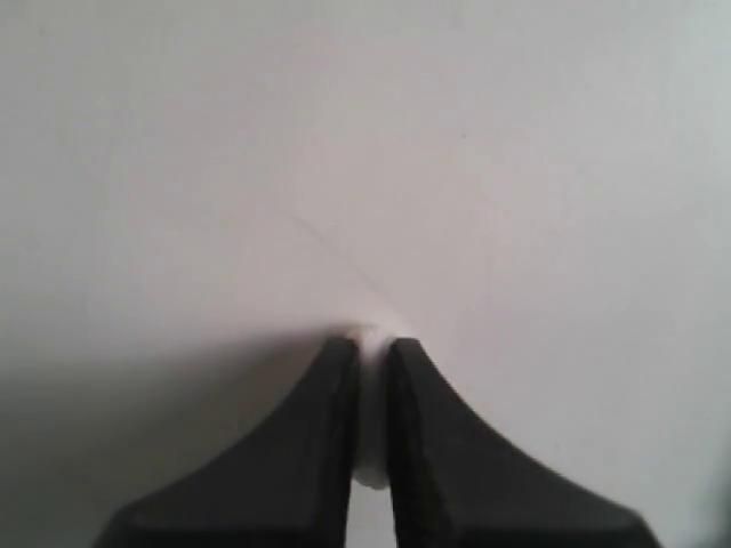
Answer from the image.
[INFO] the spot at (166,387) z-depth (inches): 5.2
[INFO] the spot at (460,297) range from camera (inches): 5.0
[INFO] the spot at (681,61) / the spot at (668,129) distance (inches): 0.6
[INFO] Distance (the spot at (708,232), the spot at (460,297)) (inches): 2.2
